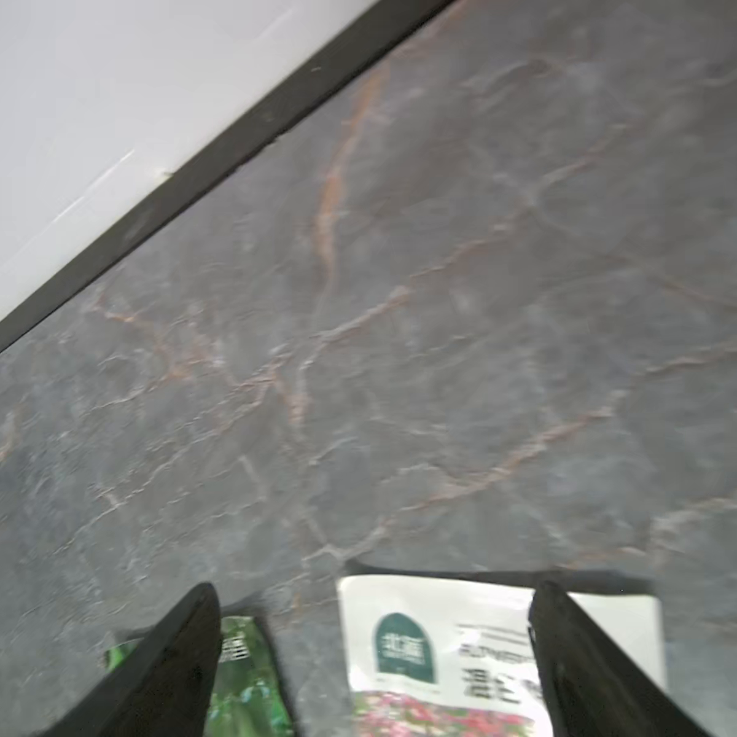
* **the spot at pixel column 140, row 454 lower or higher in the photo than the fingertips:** higher
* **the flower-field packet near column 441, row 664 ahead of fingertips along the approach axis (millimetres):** 31
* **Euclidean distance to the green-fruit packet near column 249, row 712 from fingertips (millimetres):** 152
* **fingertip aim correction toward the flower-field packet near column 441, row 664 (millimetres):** right 23 and down 76
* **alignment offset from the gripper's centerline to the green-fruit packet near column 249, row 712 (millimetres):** left 61 and down 133
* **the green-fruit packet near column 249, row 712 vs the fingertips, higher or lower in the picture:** lower
